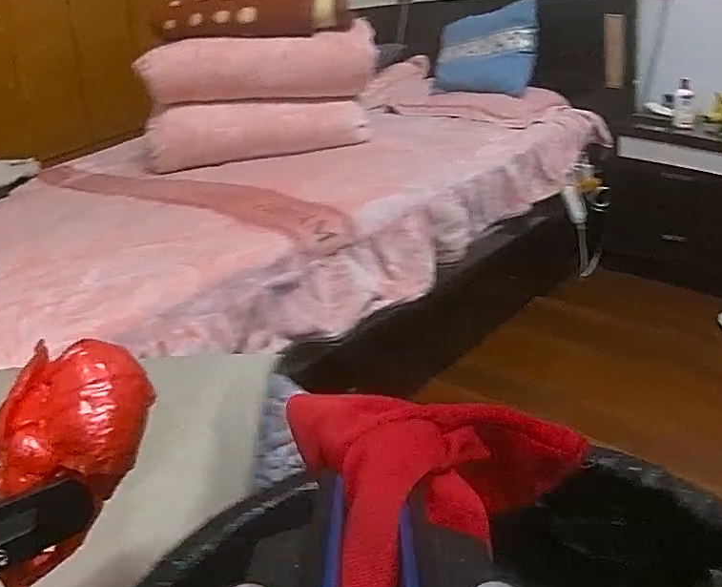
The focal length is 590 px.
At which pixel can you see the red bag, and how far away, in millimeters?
(72, 408), 154 millimeters

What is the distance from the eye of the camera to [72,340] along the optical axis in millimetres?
714

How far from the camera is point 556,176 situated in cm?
154.5

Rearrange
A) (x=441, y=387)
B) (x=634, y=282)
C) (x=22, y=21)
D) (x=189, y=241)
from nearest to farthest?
(x=189, y=241)
(x=441, y=387)
(x=634, y=282)
(x=22, y=21)

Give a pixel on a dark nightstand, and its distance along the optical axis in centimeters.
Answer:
[692, 199], 146.0 centimeters

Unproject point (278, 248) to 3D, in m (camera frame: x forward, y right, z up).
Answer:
(0.951, -0.135, 0.074)

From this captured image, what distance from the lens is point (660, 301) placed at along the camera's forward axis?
5.026 ft

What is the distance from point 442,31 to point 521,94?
2.037 feet

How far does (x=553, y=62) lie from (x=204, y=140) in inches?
48.97

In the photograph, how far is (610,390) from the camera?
1.206 meters

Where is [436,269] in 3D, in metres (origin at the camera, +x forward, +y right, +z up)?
(1.207, 0.155, 0.050)

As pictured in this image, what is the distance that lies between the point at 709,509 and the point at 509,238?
1.173 metres

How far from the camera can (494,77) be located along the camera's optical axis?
71.06 inches

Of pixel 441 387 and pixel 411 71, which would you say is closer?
pixel 441 387

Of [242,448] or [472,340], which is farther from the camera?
[472,340]

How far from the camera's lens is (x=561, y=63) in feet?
6.131

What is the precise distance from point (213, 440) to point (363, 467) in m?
0.328

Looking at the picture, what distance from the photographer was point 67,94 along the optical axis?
2992 mm

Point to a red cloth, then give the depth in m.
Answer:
[434, 437], 0.121 m

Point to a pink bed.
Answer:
(225, 228)

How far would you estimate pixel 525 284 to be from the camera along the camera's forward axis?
152.0cm
